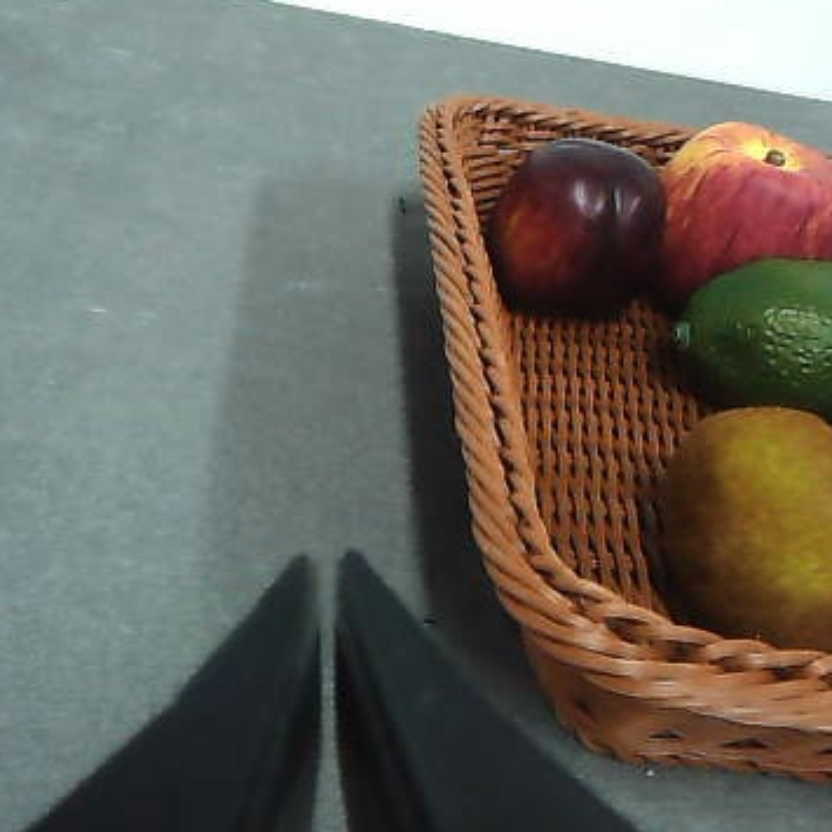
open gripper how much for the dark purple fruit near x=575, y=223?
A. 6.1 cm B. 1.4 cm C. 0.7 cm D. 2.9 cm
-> A
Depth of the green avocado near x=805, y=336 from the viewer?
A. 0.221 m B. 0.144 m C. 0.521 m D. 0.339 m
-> D
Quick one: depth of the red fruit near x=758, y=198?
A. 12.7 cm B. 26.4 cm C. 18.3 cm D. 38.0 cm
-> D
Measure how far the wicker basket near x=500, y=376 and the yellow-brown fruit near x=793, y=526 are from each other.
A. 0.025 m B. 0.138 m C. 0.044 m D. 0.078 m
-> D
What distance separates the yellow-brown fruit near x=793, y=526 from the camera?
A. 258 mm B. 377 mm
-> A
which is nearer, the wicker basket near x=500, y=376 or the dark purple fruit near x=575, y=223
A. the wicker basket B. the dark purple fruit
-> A
